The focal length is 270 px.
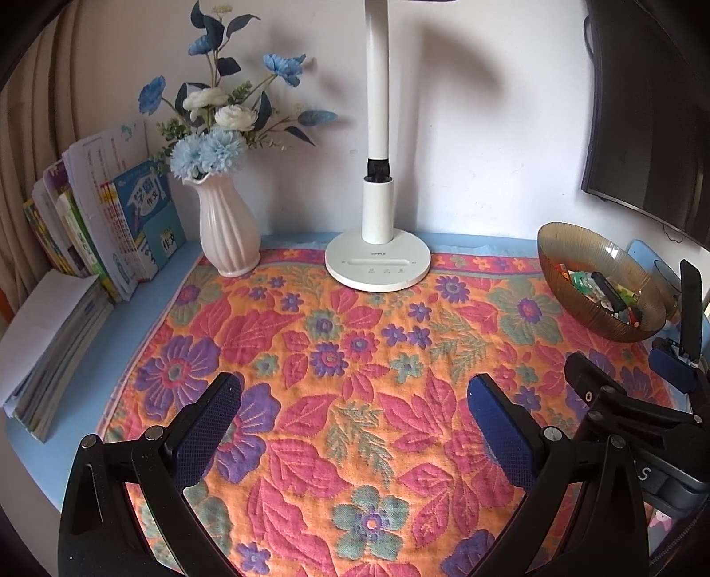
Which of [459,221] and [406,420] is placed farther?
[459,221]

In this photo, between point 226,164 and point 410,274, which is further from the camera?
point 410,274

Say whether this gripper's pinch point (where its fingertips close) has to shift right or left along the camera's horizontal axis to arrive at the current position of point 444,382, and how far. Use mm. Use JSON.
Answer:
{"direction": "right", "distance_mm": 91}

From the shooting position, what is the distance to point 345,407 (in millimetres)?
233

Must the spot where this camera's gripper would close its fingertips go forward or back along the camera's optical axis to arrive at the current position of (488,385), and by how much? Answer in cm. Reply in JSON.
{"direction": "back", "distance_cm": 3.8}

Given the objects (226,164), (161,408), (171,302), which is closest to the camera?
(161,408)

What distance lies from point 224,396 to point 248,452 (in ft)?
0.487

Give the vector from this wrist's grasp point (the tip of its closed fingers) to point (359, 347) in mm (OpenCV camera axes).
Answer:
(9, 19, 155)

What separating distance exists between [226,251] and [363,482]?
330 mm

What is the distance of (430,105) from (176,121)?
0.402m

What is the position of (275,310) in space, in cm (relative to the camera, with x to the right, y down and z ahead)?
(-9.4, 1.8, 32.9)

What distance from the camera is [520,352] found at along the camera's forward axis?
0.869ft

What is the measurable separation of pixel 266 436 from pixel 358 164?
1.342 feet

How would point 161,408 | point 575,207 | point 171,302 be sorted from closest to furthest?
point 161,408, point 171,302, point 575,207

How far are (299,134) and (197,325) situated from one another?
1.028 ft

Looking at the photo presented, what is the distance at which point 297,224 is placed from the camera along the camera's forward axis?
495 mm

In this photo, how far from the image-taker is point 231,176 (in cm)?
31.3

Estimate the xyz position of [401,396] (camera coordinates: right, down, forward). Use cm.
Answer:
(4.6, 9.2, 23.8)

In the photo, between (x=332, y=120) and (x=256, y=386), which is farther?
(x=332, y=120)

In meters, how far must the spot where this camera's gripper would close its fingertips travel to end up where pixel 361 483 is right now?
0.122

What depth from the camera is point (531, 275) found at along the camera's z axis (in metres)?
0.368

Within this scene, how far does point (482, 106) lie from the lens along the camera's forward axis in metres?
0.328

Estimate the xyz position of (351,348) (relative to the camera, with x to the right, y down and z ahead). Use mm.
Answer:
(0, 55, 284)

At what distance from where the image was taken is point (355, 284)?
35.0 cm

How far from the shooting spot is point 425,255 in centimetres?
38.7

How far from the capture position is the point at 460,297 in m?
0.340

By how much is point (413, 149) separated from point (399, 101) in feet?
0.279
